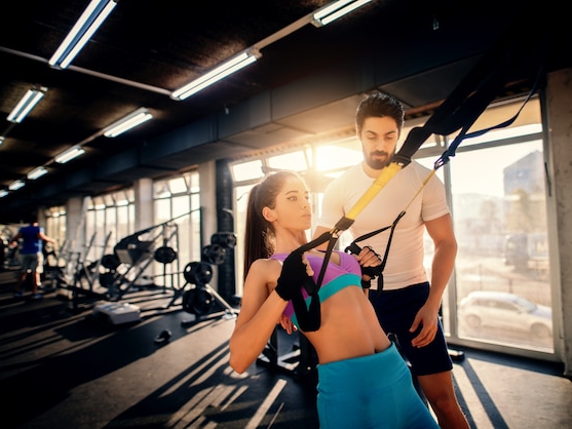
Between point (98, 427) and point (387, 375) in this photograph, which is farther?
point (98, 427)

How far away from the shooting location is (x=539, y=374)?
10.3 feet

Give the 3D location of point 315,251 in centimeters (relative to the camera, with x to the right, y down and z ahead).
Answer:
(11, 13, 125)

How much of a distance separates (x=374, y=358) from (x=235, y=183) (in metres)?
6.02

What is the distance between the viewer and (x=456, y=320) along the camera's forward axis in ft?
13.2

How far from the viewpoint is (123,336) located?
4.74 metres

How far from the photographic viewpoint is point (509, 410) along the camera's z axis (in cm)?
257

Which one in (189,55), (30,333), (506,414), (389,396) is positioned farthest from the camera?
(30,333)

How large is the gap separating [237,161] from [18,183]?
8777 mm

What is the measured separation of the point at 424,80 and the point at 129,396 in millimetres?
3734

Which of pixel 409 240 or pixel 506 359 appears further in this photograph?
pixel 506 359

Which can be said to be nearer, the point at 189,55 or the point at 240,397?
the point at 240,397

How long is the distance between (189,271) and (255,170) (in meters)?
2.18

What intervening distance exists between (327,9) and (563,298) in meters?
3.15

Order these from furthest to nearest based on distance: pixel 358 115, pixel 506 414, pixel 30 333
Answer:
pixel 30 333
pixel 506 414
pixel 358 115

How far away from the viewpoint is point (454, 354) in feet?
11.6

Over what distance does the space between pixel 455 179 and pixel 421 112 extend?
909 millimetres

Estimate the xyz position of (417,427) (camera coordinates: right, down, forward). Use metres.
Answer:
(0.35, 0.57, 0.94)

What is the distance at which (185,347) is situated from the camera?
13.8ft

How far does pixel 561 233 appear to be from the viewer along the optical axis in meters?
3.04

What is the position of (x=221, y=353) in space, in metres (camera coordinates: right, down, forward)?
(-0.71, 1.54, 3.96)

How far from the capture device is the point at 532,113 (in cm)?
354

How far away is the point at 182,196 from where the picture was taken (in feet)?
26.8
